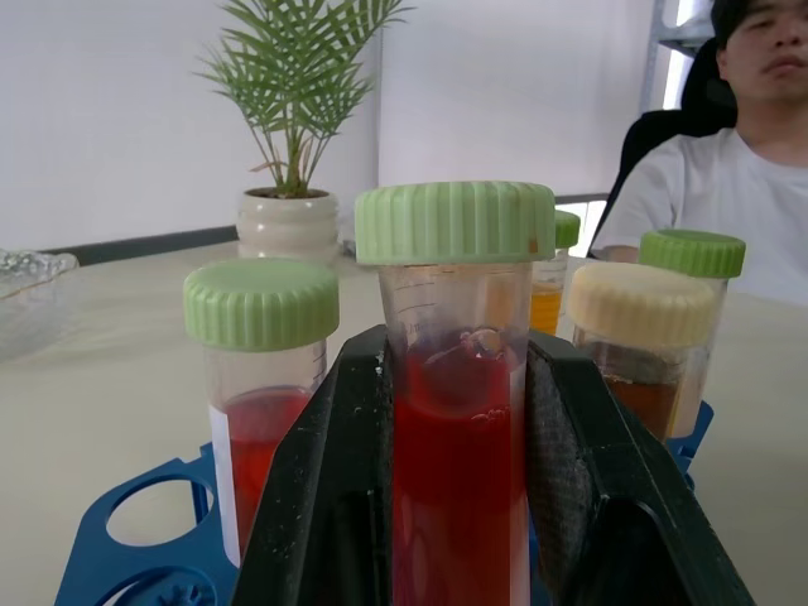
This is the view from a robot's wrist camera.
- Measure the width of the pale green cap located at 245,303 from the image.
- Around 1.3 inches, I'd say.
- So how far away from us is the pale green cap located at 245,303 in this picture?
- I'd say 4.1 inches.
